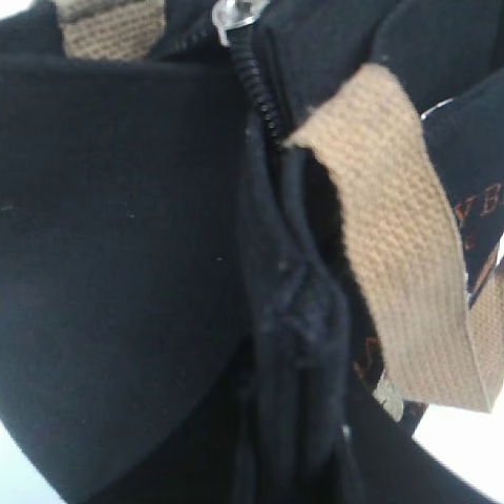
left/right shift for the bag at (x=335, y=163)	Right 0.7cm.
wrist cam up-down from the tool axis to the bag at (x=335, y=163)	Up 5.4cm.
